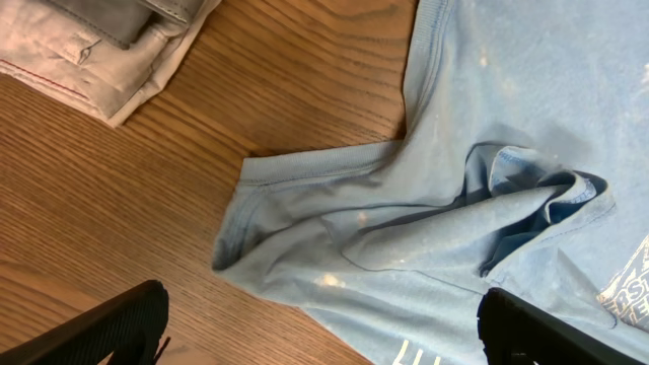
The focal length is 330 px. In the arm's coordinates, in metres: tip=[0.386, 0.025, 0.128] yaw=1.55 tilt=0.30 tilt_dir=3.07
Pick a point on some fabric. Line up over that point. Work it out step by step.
Fabric: at (375, 232)
Going straight down, the gripper lands at: (320, 203)
Gap right in the image ≈ 0.038 m
Gap up in the image ≈ -0.020 m
Image right, in the arm's axes = (cos(yaw), sin(yaw)) = (cos(1.55), sin(1.55)) = (0.021, 1.000)
Image up, in the arm's axes = (-sin(yaw), cos(yaw)) = (-1.000, 0.021)
Move = gap right × image right + gap up × image up = 0.038 × (0.021, 1.000) + (-0.020) × (-1.000, 0.021) = (0.021, 0.038) m
Goal = tip + move = (0.386, 0.025) + (0.021, 0.038) = (0.407, 0.063) m
Distance to move = √(0.021² + 0.038²) = 0.043 m
Lined up before moving (within 0.02 m)? 0.043 ≥ 0.02, so no
